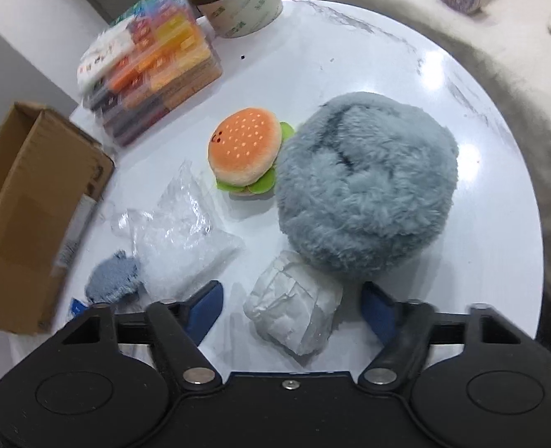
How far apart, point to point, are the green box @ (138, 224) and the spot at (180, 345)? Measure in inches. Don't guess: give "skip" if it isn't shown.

skip

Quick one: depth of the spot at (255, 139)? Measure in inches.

roughly 7.2 in

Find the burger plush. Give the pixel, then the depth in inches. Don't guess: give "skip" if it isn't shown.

(244, 150), 7.2 in

